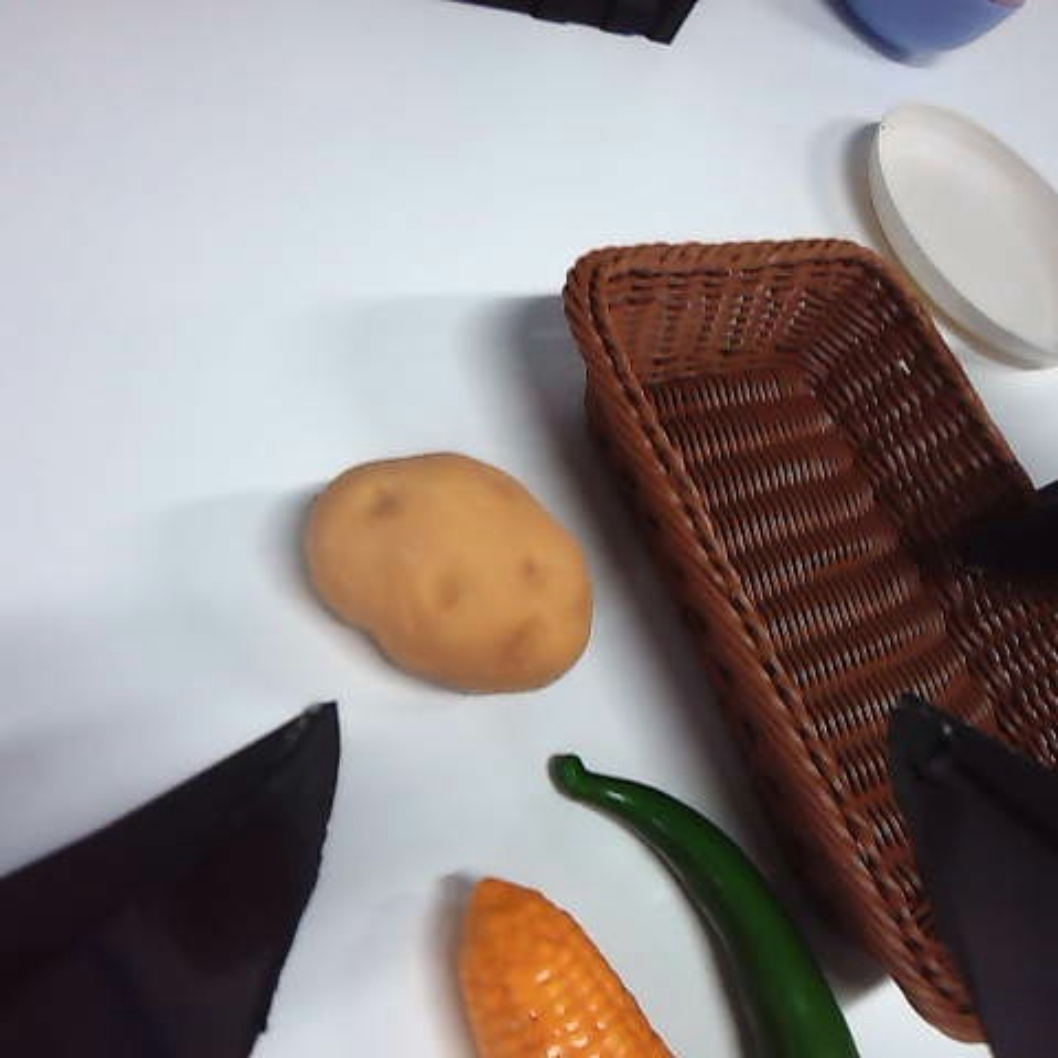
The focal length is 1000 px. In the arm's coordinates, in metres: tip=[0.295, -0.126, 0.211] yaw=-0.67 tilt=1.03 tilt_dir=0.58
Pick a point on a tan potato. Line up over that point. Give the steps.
Tan potato: at (435, 552)
Where the gripper would land: (298, 980)
Error right in the image ≈ 0.008 m
Error up in the image ≈ 0.107 m
Image right, in the arm's axes = (cos(yaw), sin(yaw)) = (cos(-0.67), sin(-0.67)) = (0.784, -0.621)
Image up, in the arm's axes = (-sin(yaw), cos(yaw)) = (0.621, 0.784)
Move = error right × image right + error up × image up = 0.008 × (0.784, -0.621) + 0.107 × (0.621, 0.784) = (0.073, 0.079) m
Target = tip + move = (0.295, -0.126) + (0.073, 0.079) = (0.368, -0.047) m
Distance to move = √(0.073² + 0.079²) = 0.108 m
Lined up already (within 0.02 m)? 0.108 ≥ 0.02, so no
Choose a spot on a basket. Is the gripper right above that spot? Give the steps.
Basket: at (807, 452)
Where the gripper would land: (298, 980)
Error right in the image ≈ 0.183 m
Error up in the image ≈ 0.230 m
Image right, in the arm's axes = (cos(yaw), sin(yaw)) = (cos(-0.67), sin(-0.67)) = (0.784, -0.621)
Image up, in the arm's axes = (-sin(yaw), cos(yaw)) = (0.621, 0.784)
Move = error right × image right + error up × image up = 0.183 × (0.784, -0.621) + 0.230 × (0.621, 0.784) = (0.286, 0.067) m
Target = tip + move = (0.295, -0.126) + (0.286, 0.067) = (0.581, -0.059) m
Distance to move = √(0.286² + 0.067²) = 0.294 m
Lined up (within 0.02 m)? 0.294 ≥ 0.02, so no
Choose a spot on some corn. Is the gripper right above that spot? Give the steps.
Corn: at (543, 992)
Where the gripper would land: (298, 980)
Error right in the image ≈ 0.056 m
Error up in the image ≈ -0.004 m
Image right, in the arm's axes = (cos(yaw), sin(yaw)) = (cos(-0.67), sin(-0.67)) = (0.784, -0.621)
Image up, in the arm's axes = (-sin(yaw), cos(yaw)) = (0.621, 0.784)
Move = error right × image right + error up × image up = 0.056 × (0.784, -0.621) + (-0.004) × (0.621, 0.784) = (0.041, -0.038) m
Target = tip + move = (0.295, -0.126) + (0.041, -0.038) = (0.336, -0.164) m
Distance to move = √(0.041² + (-0.038)²) = 0.056 m
Lined up (within 0.02 m)? 0.056 ≥ 0.02, so no
